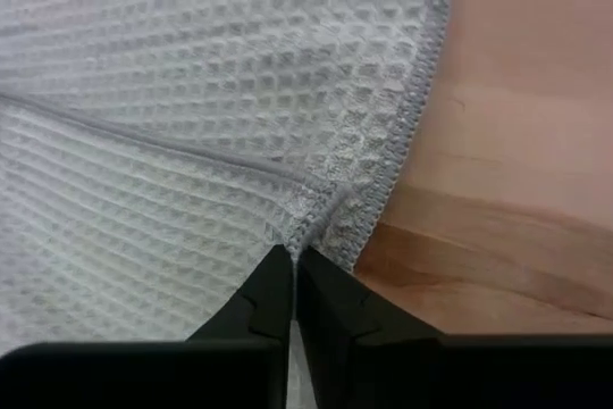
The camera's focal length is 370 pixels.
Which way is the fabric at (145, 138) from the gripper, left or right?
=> left
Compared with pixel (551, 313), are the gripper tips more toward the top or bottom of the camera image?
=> top
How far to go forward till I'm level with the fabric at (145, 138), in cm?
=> 5.1 centimetres
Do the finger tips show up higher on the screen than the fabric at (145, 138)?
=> no
